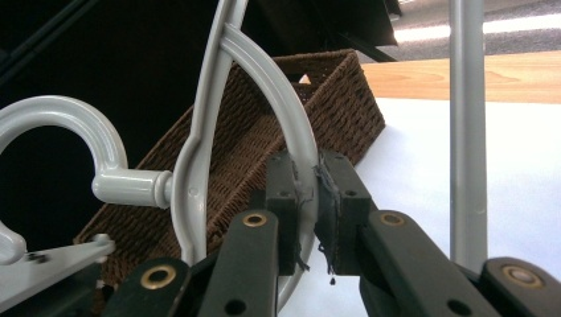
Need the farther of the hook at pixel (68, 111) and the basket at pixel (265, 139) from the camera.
The basket.
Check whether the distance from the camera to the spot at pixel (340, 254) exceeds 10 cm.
No.
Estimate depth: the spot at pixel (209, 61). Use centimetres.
Around 10.1 cm.
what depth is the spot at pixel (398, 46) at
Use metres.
Around 1.526 m.
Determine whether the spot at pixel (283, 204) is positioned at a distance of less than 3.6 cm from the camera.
No.
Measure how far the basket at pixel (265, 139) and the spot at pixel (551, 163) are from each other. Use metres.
Around 0.369 m.
